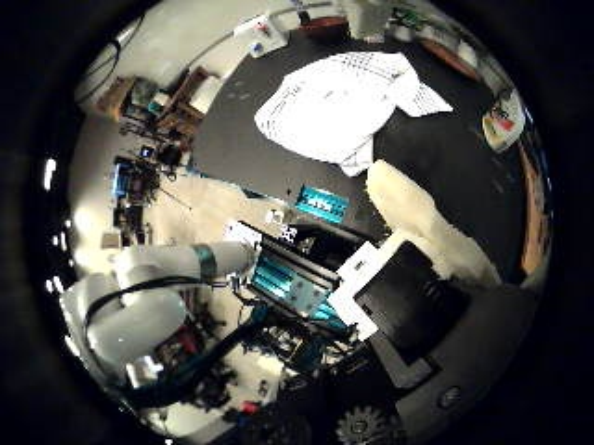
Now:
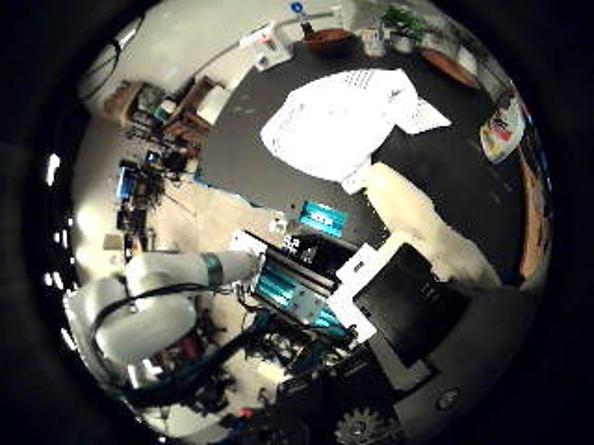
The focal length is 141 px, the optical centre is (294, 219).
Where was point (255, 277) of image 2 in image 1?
[251, 268]
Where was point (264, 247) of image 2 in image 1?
[260, 237]
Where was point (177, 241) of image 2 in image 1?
[174, 237]
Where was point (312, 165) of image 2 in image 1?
[310, 148]
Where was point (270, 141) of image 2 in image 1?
[264, 125]
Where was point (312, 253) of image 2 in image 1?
[310, 243]
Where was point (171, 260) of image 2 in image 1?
[160, 252]
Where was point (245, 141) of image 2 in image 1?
[239, 127]
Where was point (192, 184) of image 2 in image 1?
[186, 177]
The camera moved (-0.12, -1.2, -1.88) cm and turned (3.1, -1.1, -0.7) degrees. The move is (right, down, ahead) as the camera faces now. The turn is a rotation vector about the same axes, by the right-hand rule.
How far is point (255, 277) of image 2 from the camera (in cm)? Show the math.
Same point in image 1: (251, 268)
Lens distortion: small
With the camera's turn undone = (251, 268) rotated by (-3.1, 1.1, 0.7) degrees = (252, 276)
Parallax in x = 252 - 255 = -3 px, too small to triangulate
Depth by eye ≈ 40.5 cm
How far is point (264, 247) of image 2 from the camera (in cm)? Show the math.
Same point in image 1: (260, 237)
Lens distortion: small
With the camera's turn undone = (260, 237) rotated by (-3.1, 1.1, 0.7) degrees = (262, 244)
Parallax in y = 244 - 247 = -3 px, too small to triangulate
Depth by eye ≈ 40.1 cm
